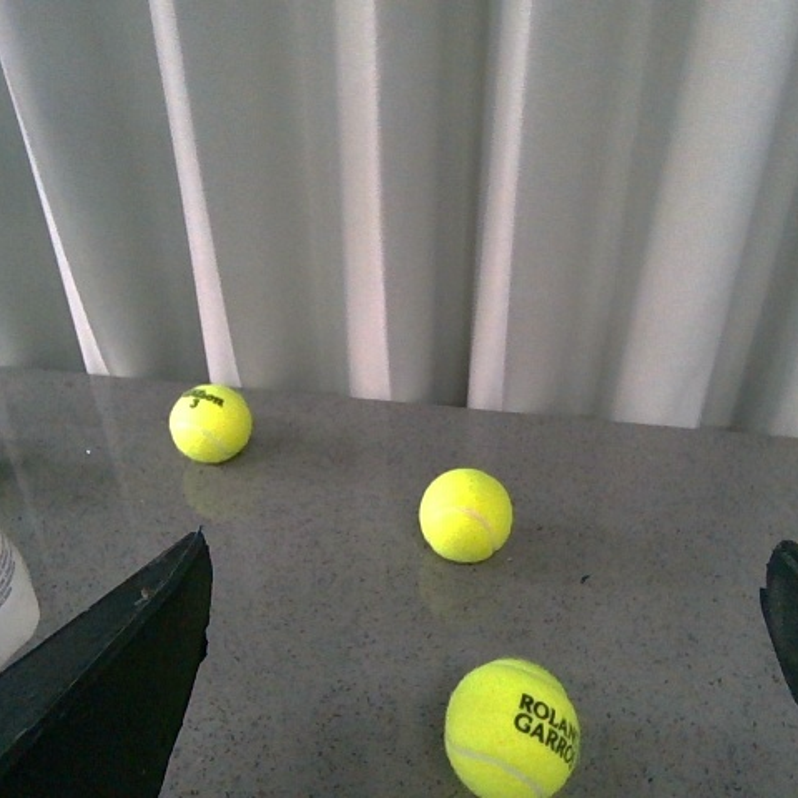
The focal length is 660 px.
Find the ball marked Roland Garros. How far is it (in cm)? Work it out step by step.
Position in the image: (511, 727)
Edges: (444, 727), (579, 727)
Size in pixels = 579 − 444 = 135 px
Physical size ≈ 6.4 cm
Depth = focal length × physical size / size in pixels = 660 × 6.4 / 135 = 31.3 cm
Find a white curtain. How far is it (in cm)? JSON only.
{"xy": [556, 200], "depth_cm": 56.9}
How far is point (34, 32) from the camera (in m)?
0.536
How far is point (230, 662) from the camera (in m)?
0.407
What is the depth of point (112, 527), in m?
0.511
